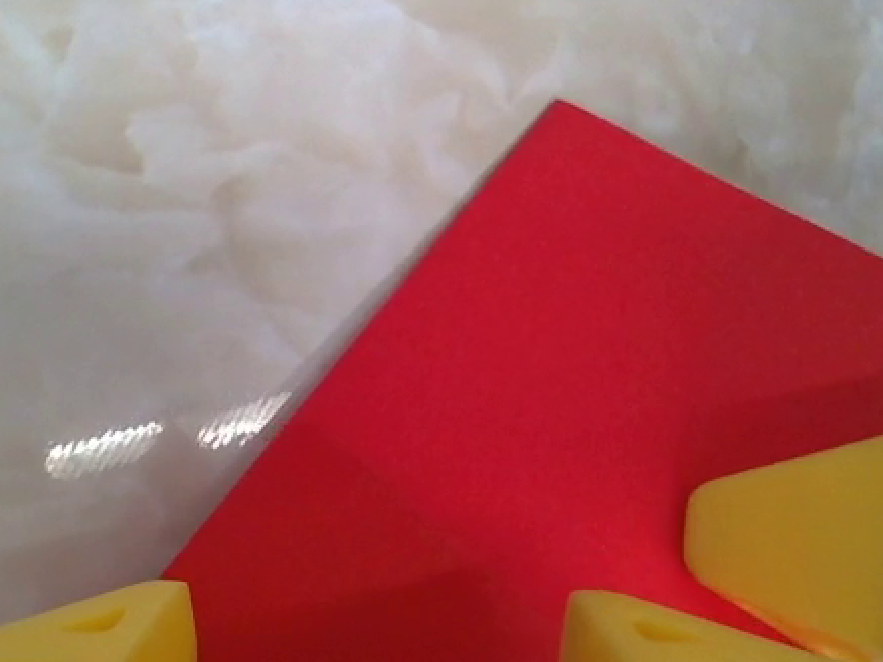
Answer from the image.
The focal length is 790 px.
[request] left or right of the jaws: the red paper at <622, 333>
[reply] Right
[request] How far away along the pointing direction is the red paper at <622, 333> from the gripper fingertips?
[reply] 2.3 inches
